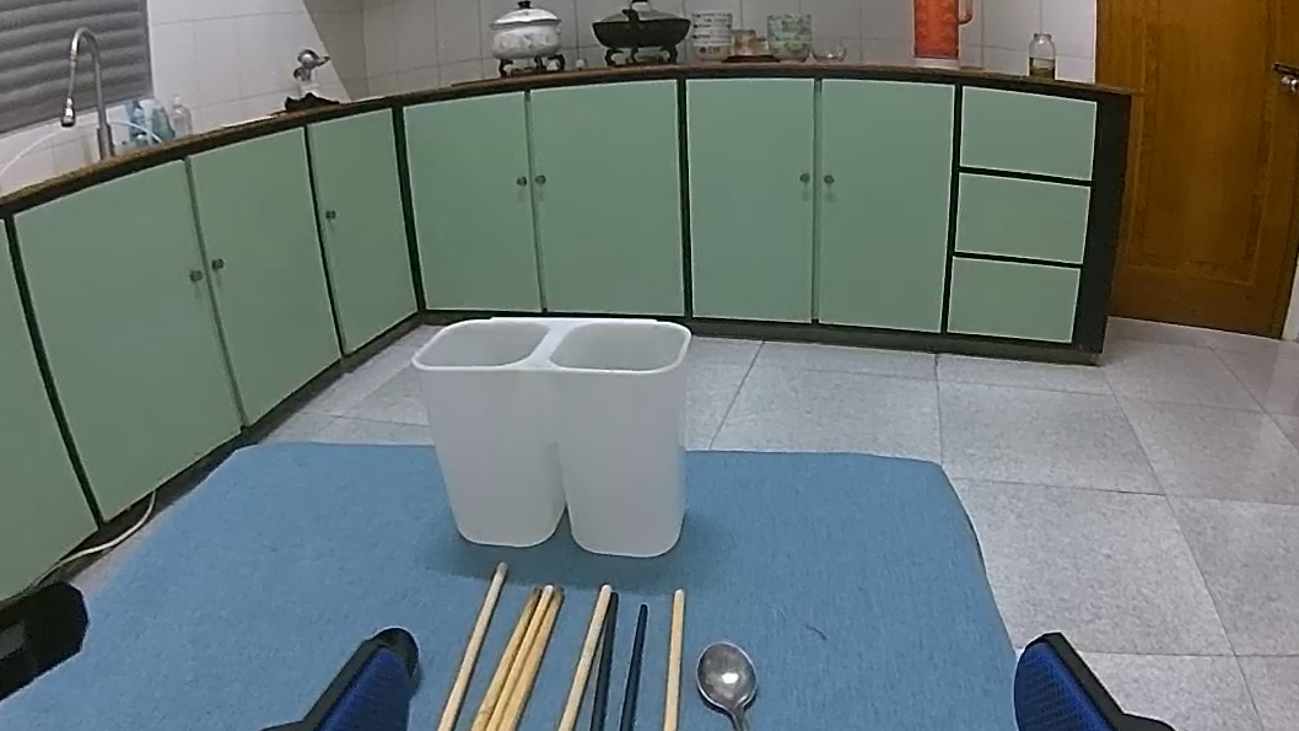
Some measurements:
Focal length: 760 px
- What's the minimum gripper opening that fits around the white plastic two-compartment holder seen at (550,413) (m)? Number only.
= 0.144
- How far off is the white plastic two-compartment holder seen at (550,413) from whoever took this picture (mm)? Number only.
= 400
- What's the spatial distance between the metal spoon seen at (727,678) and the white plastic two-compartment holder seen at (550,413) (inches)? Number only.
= 6.6
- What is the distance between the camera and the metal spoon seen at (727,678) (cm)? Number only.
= 33.9
